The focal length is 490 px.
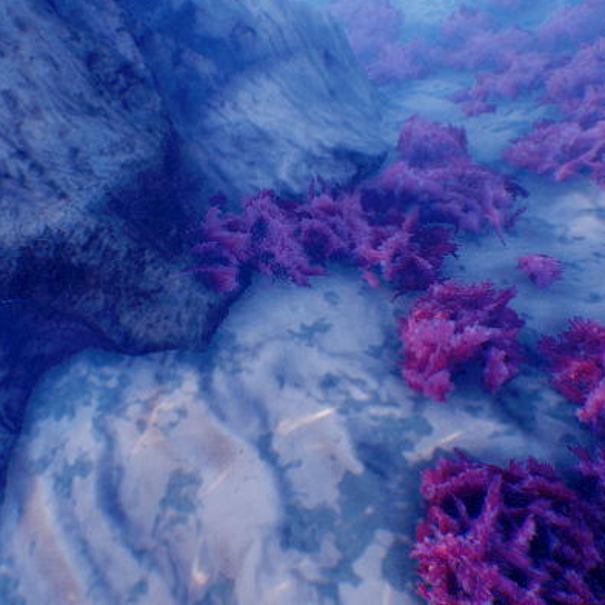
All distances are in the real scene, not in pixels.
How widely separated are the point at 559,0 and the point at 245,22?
7295 mm

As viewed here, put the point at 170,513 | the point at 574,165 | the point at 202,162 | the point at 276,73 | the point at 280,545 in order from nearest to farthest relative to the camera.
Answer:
the point at 280,545 → the point at 170,513 → the point at 202,162 → the point at 574,165 → the point at 276,73

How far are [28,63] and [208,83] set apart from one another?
137 inches

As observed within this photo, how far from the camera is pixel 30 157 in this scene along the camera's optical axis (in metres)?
3.77

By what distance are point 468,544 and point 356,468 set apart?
1063mm

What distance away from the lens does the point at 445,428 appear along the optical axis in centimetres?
410

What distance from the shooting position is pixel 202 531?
395 centimetres

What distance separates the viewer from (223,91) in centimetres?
708

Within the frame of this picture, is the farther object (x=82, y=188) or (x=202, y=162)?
(x=202, y=162)

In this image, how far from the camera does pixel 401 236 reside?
5399 mm

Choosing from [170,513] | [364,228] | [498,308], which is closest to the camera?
[170,513]

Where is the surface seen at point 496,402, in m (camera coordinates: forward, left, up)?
(4.21, -1.54, -0.78)

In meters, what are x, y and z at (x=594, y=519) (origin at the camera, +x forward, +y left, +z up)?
(3.24, -1.72, -1.27)

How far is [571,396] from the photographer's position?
414cm

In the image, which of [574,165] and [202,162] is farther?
[574,165]

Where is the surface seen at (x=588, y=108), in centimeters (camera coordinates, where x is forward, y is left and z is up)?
(679, -381, 264)

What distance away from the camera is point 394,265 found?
527 cm

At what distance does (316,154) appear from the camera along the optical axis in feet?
21.4

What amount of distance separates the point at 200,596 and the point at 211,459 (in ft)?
3.19

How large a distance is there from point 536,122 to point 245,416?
5.77 metres

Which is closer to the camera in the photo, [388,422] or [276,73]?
[388,422]

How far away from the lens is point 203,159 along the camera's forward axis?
19.8 ft

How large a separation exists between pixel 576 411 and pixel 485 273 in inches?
80.9
